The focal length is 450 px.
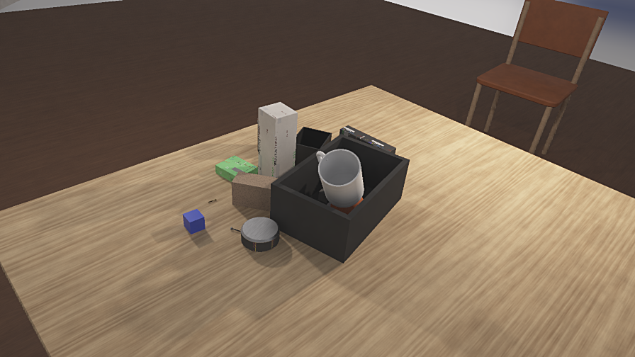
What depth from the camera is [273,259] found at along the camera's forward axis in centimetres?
94.8

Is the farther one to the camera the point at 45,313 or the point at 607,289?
the point at 607,289

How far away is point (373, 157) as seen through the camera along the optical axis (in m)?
1.146

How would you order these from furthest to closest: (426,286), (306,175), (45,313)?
(306,175), (426,286), (45,313)

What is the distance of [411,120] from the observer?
1.562 m

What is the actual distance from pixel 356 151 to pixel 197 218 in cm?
44.1

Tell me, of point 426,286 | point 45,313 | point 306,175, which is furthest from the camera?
point 306,175

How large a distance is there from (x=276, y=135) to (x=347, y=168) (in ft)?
0.635

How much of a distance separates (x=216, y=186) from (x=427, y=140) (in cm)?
70.3

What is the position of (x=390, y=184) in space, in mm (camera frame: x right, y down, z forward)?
(169, 14, 1035)

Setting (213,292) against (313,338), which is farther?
(213,292)

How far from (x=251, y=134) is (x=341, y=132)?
30.3 cm

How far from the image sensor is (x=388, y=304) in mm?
871

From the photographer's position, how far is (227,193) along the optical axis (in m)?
1.130

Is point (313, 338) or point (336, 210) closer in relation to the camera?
point (313, 338)

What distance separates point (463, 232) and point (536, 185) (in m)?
0.362

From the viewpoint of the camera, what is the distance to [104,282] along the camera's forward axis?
0.862 m

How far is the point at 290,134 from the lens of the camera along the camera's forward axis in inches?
42.77

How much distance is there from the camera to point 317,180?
44.79 inches

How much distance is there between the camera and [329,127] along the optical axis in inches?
57.99

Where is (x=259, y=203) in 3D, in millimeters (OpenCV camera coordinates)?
(-139, 61, 1073)

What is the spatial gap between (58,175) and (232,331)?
5.885 feet

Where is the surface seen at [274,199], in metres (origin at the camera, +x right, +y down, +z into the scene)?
(-0.095, 0.046, 0.987)
